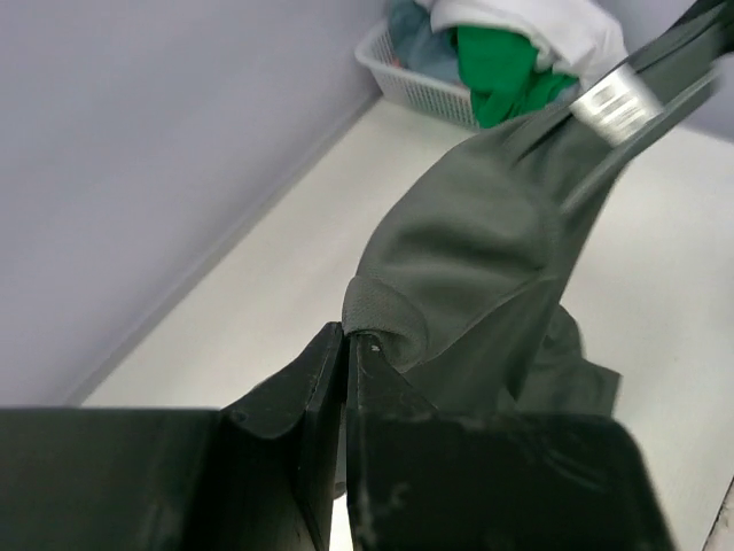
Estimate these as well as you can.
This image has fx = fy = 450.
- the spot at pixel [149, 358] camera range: 65.0cm
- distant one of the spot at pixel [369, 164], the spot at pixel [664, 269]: the spot at pixel [369, 164]
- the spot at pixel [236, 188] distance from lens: 71.1cm
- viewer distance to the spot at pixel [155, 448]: 3.2cm
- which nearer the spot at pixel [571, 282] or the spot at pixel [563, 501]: the spot at pixel [563, 501]
